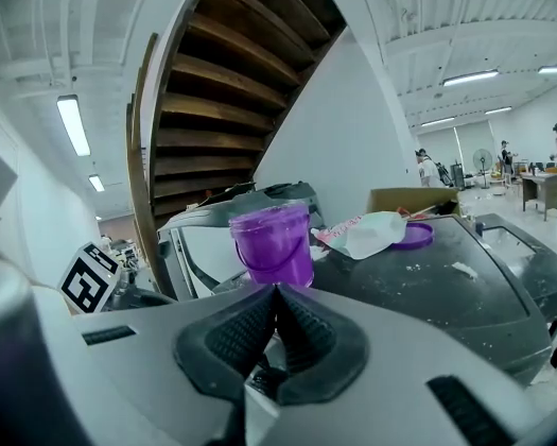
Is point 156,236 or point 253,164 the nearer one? point 156,236
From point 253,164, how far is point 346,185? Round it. about 4 ft
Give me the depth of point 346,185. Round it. about 5 ft
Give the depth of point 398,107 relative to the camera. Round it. about 4 ft
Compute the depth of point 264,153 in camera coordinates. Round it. about 6 ft
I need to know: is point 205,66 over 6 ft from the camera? no
